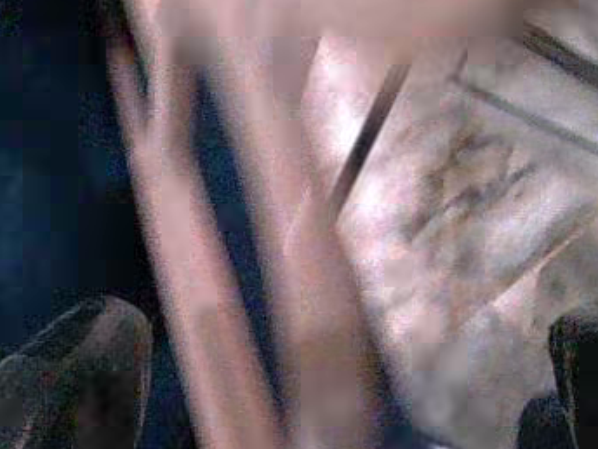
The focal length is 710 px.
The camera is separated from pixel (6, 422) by 2.5 inches.
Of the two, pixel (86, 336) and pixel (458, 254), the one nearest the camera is pixel (86, 336).
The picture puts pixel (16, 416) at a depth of 2.6 inches.
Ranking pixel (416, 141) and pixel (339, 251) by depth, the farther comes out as pixel (416, 141).
